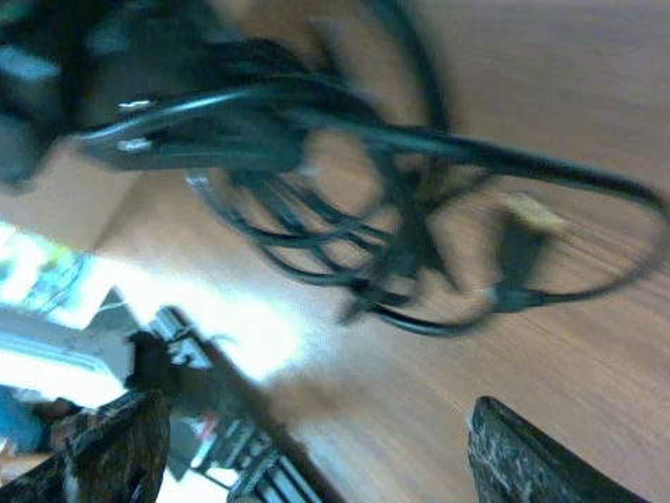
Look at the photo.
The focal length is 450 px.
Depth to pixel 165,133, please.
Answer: 16.6 cm
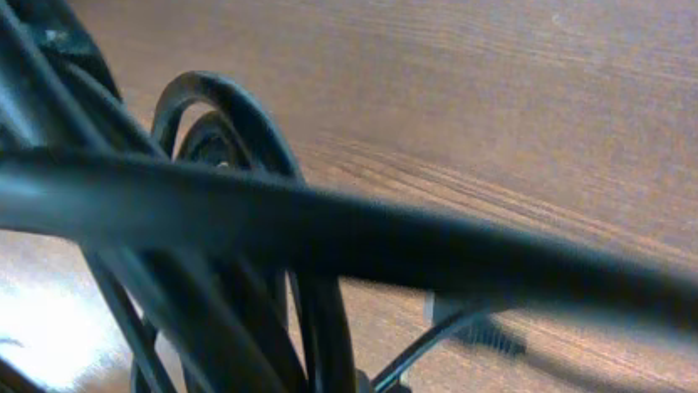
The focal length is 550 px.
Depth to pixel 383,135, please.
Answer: 53.5 cm
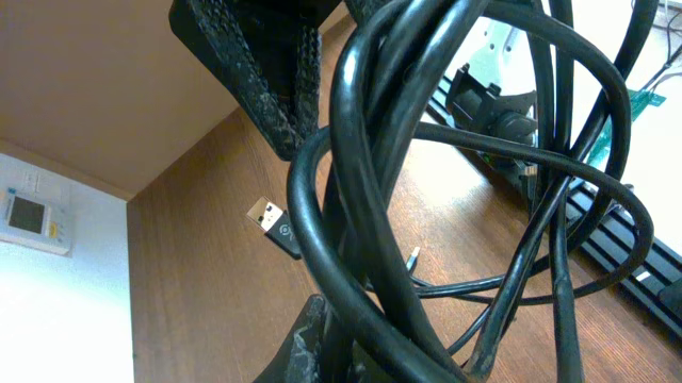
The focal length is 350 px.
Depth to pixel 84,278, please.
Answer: 70.8 cm
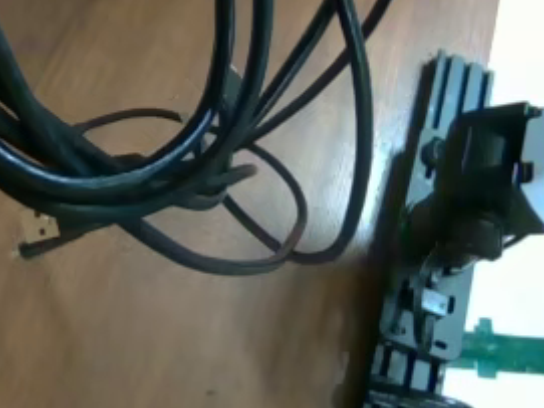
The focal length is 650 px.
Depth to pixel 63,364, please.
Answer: 46.6 cm
